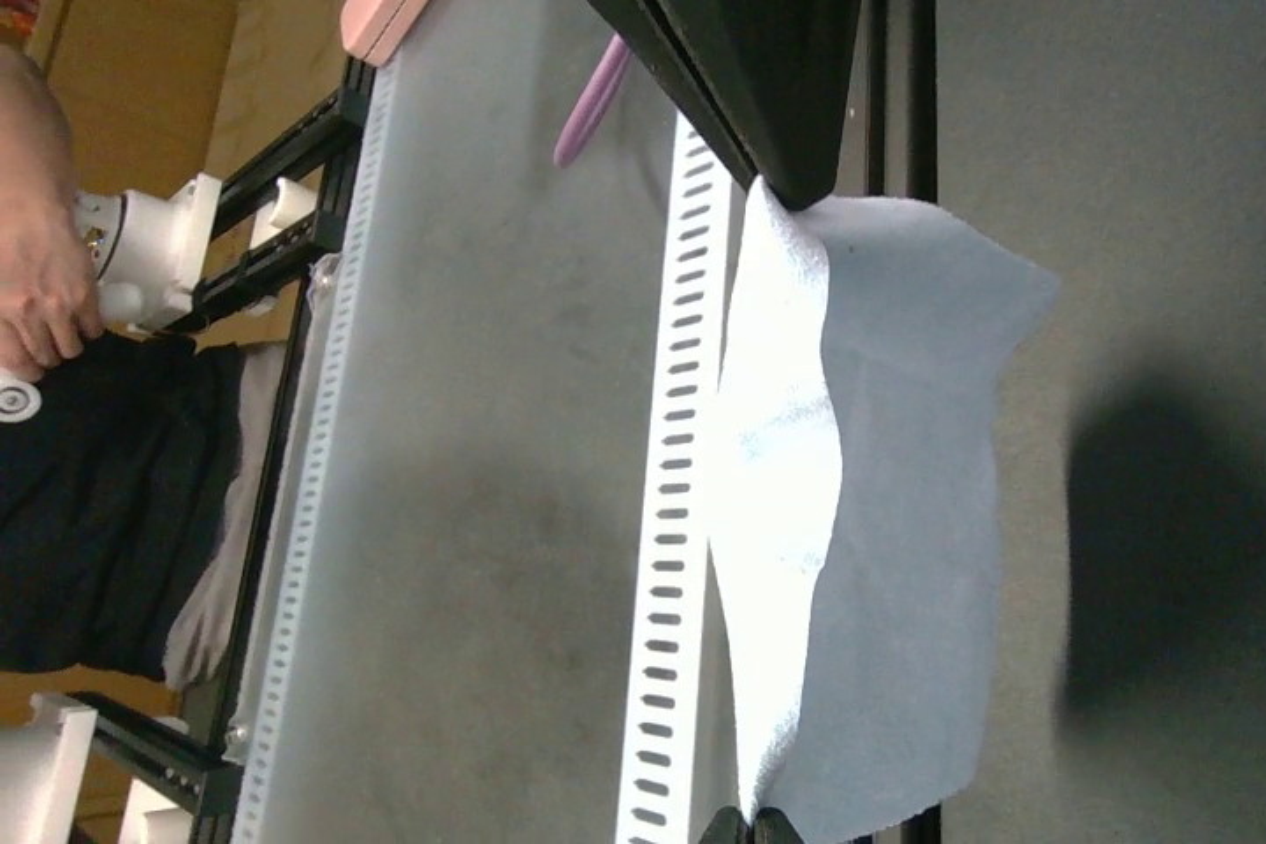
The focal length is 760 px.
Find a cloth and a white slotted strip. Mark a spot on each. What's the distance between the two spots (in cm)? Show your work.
Cloth: pixel (116, 466), depth ≈ 73.3 cm
White slotted strip: pixel (691, 312), depth ≈ 34.7 cm
Difference in the image plane ≈ 59.0 cm
Depth difference = 73.3 − 34.7 = 38.6 cm
Distance = √(difference in the image plane² + depth difference²) = √(59.0² + 38.6²) = 70.5 cm
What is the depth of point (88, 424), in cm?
71.5
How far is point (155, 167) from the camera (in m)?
2.808
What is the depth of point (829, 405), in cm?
12.2
